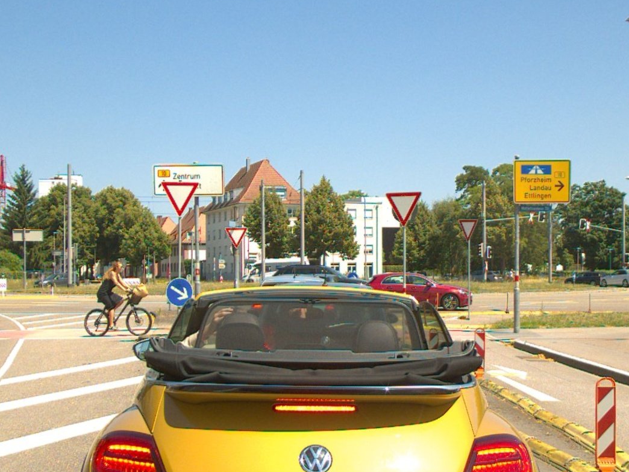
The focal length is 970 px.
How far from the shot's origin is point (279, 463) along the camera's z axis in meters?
3.24

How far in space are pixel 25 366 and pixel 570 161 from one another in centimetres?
1545

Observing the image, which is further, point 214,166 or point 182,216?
point 214,166

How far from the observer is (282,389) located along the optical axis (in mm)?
3363

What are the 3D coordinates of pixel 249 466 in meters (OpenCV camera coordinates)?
(-0.22, 0.74, 3.25)

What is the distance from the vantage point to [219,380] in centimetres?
358

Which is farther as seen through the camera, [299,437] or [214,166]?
[214,166]

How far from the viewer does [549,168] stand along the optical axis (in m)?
25.8

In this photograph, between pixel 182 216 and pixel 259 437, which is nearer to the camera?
pixel 259 437

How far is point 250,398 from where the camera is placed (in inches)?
133

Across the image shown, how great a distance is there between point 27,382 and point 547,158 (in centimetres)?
1606

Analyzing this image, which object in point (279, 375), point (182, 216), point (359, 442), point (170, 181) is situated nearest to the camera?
point (359, 442)

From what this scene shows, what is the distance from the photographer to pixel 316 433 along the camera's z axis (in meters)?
3.34

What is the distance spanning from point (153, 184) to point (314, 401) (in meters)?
22.0

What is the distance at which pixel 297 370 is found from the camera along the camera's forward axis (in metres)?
3.62

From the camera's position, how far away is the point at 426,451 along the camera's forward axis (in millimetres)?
3337

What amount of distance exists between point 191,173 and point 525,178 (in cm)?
879

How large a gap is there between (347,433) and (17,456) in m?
5.52

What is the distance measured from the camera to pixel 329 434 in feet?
10.9

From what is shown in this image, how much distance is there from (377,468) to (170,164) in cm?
2270

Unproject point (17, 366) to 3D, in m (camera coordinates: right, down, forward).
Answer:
(-5.13, 2.15, 16.76)

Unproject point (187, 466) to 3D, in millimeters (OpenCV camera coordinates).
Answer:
(-431, 746, 3281)

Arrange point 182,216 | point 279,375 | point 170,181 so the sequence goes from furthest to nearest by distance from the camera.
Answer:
point 170,181 > point 182,216 > point 279,375
